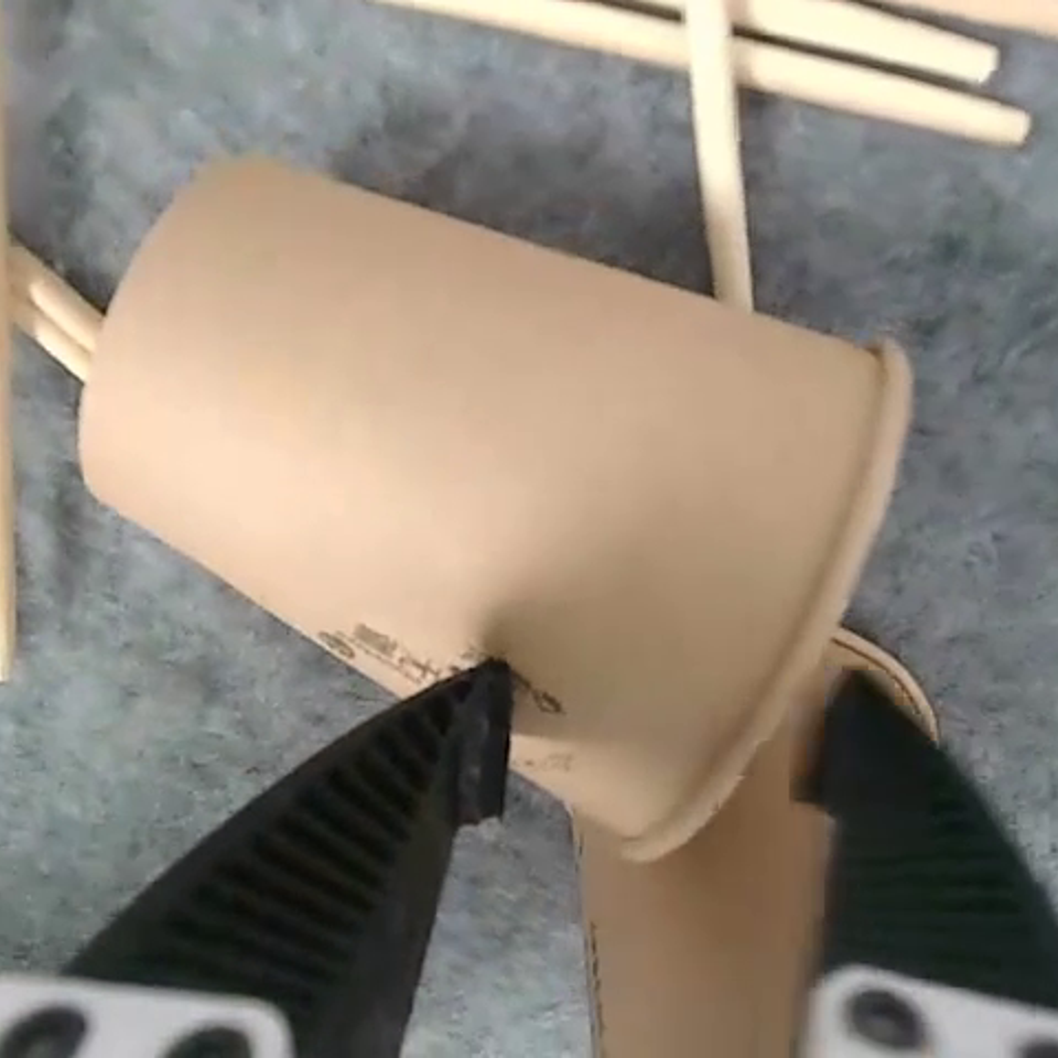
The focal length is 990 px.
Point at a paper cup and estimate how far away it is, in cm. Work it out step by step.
Position in the image: (477, 463)
Endpoints: (82, 401), (838, 622)
Span in the image = sqrt((838 - 82)**2 + (622 - 401)**2) = 788 px
Actual span ~ 9.7 cm
Distance = focal length * actual span / span in the image = 990 * 9.7 / 788 = 12.2 cm
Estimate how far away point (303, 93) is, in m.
0.142
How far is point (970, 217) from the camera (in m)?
0.144
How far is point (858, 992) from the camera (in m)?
0.075
